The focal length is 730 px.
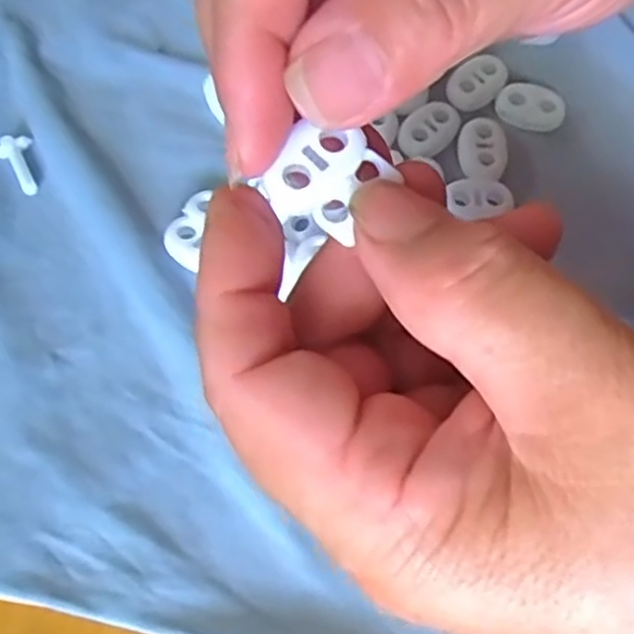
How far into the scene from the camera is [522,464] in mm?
111

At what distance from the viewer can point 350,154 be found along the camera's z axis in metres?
0.141

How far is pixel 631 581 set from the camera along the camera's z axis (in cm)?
10.4

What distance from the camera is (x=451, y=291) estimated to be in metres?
0.118

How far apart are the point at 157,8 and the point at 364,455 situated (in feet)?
0.662

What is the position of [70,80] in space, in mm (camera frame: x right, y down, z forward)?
(-80, -76, 241)

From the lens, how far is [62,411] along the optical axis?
201 mm

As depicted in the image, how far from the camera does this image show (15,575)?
0.182 m

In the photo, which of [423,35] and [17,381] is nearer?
[423,35]

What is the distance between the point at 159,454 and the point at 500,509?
0.113 meters

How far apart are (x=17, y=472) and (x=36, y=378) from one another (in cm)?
2.6

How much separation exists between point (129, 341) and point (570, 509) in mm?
139

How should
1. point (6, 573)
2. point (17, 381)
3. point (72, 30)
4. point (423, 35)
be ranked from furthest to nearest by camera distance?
point (72, 30) > point (17, 381) > point (6, 573) > point (423, 35)

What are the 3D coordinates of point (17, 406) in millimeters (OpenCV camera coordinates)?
(-81, 25, 200)

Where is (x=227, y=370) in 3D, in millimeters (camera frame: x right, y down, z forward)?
(-15, 9, 123)

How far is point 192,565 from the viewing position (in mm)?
184

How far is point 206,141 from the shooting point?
236 millimetres

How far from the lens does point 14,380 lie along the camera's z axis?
0.667 ft

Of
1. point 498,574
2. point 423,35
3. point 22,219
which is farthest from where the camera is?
point 22,219

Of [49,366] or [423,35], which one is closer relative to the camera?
[423,35]

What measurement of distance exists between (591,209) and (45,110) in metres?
0.174

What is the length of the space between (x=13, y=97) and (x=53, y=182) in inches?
1.32

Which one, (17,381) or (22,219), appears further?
(22,219)
